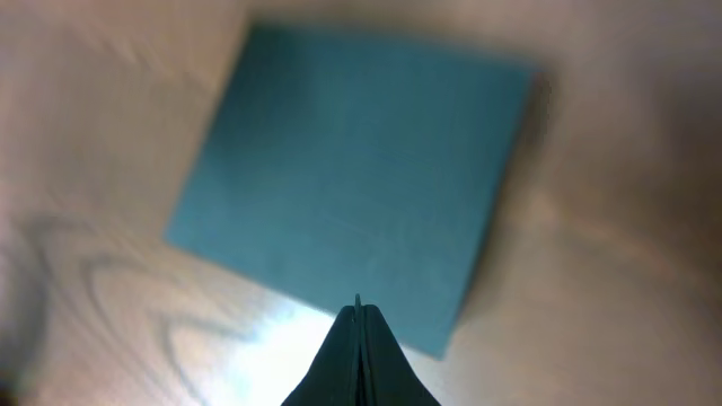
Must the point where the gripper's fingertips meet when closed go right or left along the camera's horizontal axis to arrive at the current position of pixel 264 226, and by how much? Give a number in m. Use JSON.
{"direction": "left", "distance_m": 0.059}

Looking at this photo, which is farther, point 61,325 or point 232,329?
point 61,325

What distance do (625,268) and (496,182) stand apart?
0.420ft

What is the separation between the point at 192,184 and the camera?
250mm

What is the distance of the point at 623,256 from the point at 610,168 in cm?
6.3

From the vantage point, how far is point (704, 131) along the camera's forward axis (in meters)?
0.250

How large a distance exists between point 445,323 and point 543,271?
108 mm

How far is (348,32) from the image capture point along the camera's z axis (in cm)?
24.0

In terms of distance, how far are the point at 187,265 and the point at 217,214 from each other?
12.3 centimetres

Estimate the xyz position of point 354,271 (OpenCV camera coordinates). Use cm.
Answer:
(-0.2, 4.1, 21.3)

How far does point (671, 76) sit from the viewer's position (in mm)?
262

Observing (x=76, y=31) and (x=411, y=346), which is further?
(x=76, y=31)

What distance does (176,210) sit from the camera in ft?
0.815

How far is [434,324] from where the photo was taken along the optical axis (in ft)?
0.644

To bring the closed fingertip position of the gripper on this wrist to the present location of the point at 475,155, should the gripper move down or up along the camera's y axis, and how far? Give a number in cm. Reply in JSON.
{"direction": "up", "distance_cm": 6.1}

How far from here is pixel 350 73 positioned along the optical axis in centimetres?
23.5

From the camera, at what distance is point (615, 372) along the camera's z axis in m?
0.237

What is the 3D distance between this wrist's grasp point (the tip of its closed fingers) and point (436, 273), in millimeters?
115

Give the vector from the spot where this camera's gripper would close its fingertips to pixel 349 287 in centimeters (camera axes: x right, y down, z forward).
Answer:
(-0.5, 1.5, 11.7)

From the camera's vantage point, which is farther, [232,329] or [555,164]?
[232,329]

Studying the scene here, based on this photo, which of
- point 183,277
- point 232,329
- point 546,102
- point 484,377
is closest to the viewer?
point 484,377

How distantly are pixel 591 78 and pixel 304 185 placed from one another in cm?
23.1

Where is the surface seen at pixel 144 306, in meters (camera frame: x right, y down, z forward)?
(-0.198, 0.098, 0.338)

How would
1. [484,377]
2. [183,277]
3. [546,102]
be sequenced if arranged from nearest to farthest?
[484,377], [546,102], [183,277]

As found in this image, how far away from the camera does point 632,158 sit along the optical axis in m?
0.259

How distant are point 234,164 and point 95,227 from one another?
0.230 meters

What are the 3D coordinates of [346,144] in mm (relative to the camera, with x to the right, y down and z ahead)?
(-7, -35, 228)
